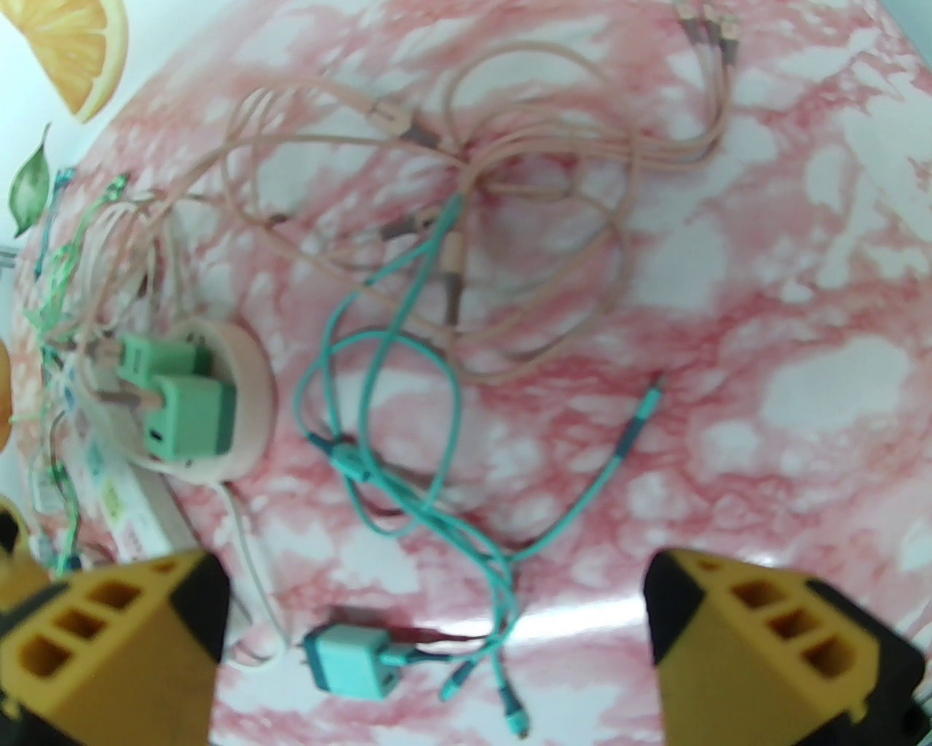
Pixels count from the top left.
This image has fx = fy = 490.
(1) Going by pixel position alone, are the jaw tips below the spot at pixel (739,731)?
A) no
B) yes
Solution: A
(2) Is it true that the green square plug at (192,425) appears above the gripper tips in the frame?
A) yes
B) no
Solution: A
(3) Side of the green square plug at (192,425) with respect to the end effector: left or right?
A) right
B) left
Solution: B
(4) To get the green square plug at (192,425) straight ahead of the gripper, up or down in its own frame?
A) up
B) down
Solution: B
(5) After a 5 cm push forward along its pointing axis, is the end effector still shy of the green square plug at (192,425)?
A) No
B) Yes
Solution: B
